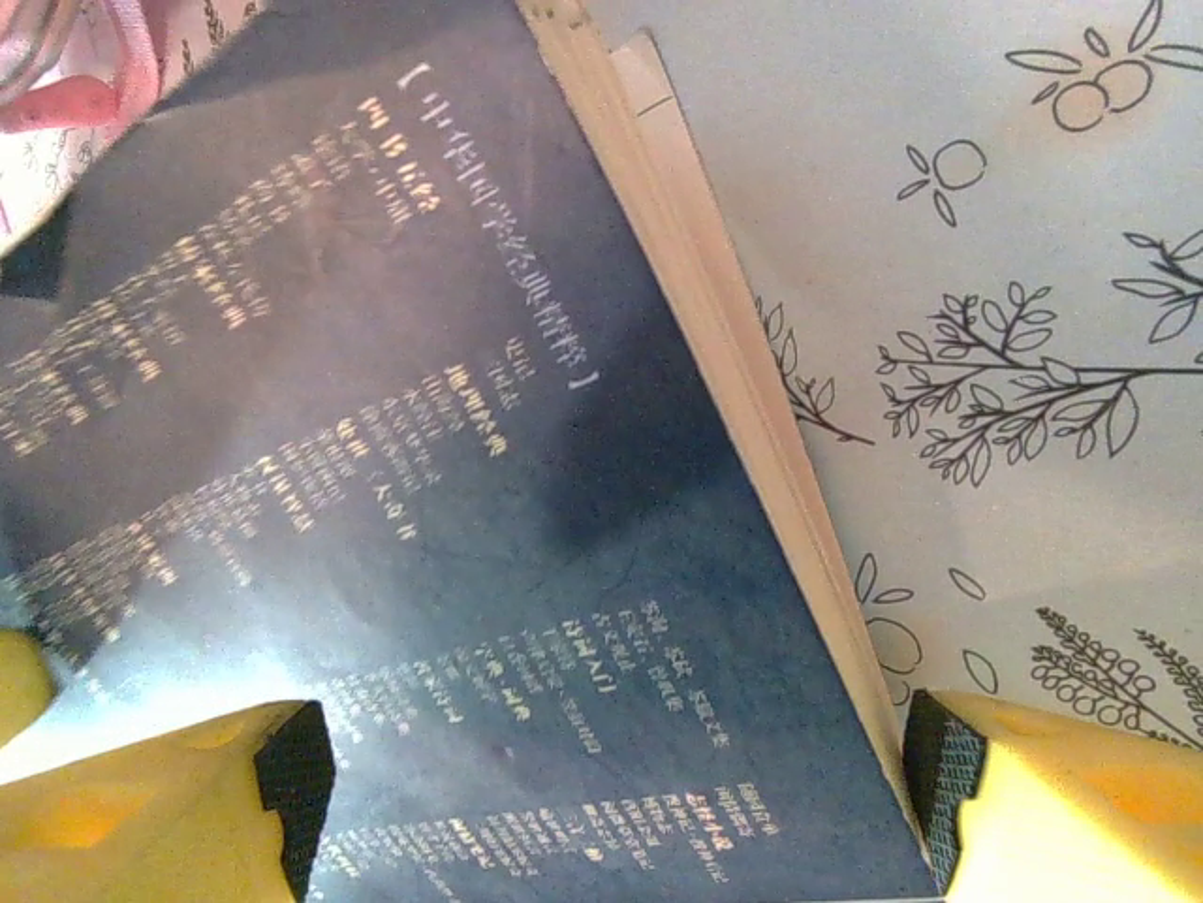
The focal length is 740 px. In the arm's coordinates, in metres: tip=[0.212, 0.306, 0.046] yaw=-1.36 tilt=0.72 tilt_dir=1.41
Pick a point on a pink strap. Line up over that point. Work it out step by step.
Pink strap: at (72, 102)
Spot straight below the gripper: (650, 706)
Offset right in the picture: about -0.221 m
Offset up in the picture: about 0.117 m
Picture right, in the arm's axes = (cos(yaw), sin(yaw)) = (cos(-1.36), sin(-1.36)) = (0.209, -0.978)
Picture up, in the arm's axes = (-sin(yaw), cos(yaw)) = (0.978, 0.209)
Move = offset right * picture right + offset up * picture up = -0.221 * (0.209, -0.978) + 0.117 * (0.978, 0.209) = (0.068, 0.241) m
Target = tip + move = (0.212, 0.306) + (0.068, 0.241) = (0.280, 0.547) m
Length of the move = sqrt(0.068^2 + 0.241^2) = 0.250 m
Already lined up (within 0.02 m)? 0.250 >= 0.02, so no
